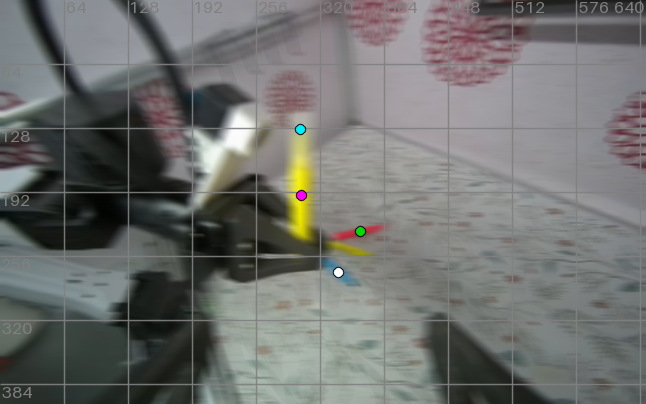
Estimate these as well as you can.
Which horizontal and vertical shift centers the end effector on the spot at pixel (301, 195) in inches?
left 0.5 inches and up 0.5 inches
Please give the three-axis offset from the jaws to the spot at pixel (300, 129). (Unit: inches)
left 0.4 inches, up 2.2 inches and forward 3.5 inches
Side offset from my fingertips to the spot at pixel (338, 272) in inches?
right 1.6 inches
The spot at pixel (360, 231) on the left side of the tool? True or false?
false
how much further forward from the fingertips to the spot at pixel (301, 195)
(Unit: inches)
roughly 3.4 inches
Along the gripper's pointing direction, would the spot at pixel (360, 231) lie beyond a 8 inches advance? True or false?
true
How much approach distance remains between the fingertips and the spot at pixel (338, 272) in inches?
roughly 11.3 inches
